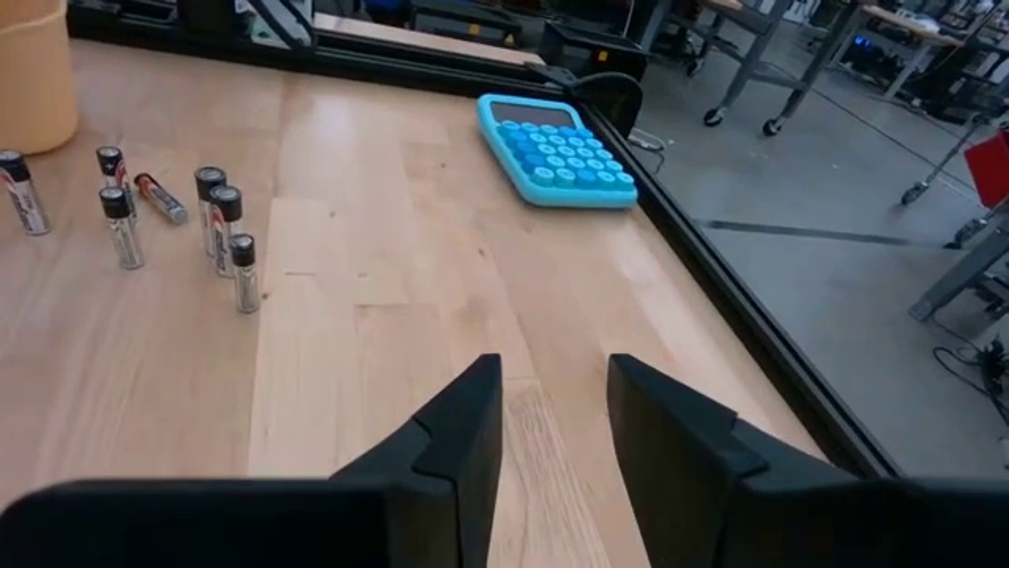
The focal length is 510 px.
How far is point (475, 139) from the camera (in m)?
0.467
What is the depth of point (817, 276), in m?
2.223
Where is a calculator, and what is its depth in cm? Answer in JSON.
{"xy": [565, 172], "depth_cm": 40.4}
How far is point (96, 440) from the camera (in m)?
0.194
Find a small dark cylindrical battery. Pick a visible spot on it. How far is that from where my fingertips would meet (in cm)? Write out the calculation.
Where the fingertips would meet: pixel (555, 373), depth ≈ 10.9 cm
Small dark cylindrical battery: pixel (16, 175), depth ≈ 23.8 cm
Ahead = object depth - fingertip depth = 23.8 - 10.9 = 12.9 cm
Right of the fingertips ≈ -24.0 cm
Down from the fingertips ≈ -7.0 cm
Total distance = sqrt(ahead^2 + right^2 + down^2) = sqrt(12.9^2 + (-24.0)^2 + (-7.0)^2) = 28.1 cm
